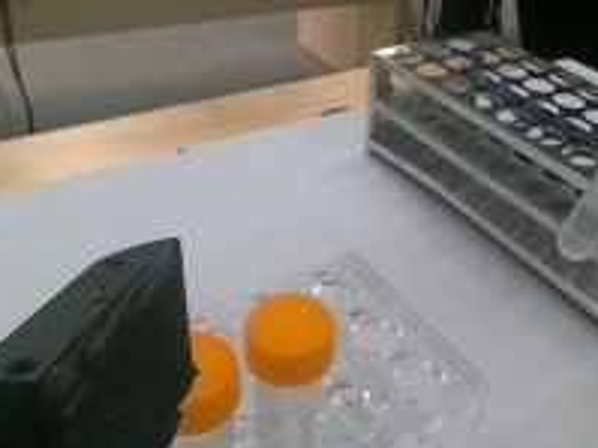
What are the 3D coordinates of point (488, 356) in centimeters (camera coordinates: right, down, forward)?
(9.2, 6.4, 30.4)

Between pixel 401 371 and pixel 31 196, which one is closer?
pixel 401 371

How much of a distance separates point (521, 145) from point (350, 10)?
5.846ft

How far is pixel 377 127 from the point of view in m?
0.439

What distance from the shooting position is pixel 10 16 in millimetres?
1454

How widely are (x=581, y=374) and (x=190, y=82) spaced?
1981 mm

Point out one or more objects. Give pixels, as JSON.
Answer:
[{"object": "metal rack", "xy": [584, 187]}]

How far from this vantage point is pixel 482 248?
372 millimetres

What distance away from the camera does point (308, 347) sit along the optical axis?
14.5 cm

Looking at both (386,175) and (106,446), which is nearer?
(106,446)

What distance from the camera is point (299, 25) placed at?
2468 millimetres

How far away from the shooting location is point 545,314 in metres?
0.327

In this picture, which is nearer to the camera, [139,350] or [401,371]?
[139,350]

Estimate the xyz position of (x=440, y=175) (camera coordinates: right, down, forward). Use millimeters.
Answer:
(88, -29, 399)

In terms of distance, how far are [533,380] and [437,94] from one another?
0.173m

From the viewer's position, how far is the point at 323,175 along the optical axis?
16.97 inches

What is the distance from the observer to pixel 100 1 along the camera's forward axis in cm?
151.4

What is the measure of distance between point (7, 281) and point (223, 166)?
150 mm
